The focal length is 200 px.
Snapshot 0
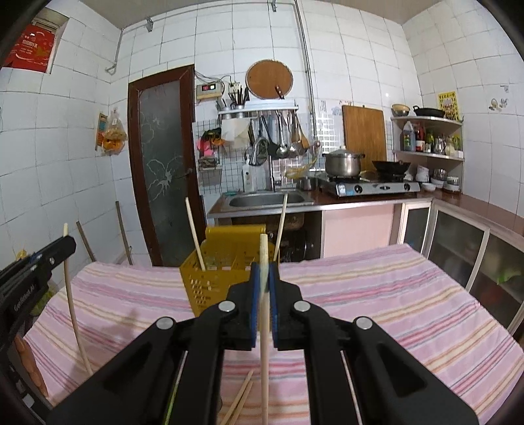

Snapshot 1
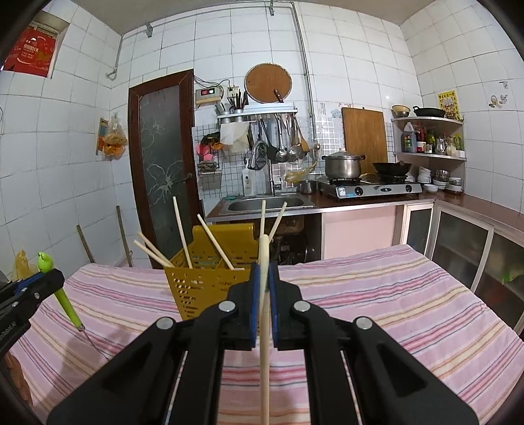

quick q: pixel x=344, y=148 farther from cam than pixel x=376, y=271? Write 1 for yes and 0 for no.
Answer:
1
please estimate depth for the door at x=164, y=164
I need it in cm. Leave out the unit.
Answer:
150.8
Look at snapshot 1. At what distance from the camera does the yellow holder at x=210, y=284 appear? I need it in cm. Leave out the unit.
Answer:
26.4
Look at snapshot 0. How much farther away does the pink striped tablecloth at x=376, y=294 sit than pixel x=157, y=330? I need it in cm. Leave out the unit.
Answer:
28.4
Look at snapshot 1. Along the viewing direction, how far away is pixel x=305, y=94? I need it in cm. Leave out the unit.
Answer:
138.5
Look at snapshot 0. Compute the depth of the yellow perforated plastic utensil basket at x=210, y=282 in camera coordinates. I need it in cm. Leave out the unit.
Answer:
28.2
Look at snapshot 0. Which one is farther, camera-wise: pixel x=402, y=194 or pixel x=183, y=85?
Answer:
pixel x=183, y=85
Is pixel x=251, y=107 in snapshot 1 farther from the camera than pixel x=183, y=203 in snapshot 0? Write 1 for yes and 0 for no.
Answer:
0
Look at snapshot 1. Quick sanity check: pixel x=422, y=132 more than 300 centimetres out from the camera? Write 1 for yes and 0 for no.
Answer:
0
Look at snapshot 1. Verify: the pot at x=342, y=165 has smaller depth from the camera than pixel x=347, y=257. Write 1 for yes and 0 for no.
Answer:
0
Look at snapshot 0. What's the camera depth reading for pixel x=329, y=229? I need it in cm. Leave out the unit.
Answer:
111.5
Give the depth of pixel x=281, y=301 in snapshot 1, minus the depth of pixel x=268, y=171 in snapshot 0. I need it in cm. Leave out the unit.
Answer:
-140.5
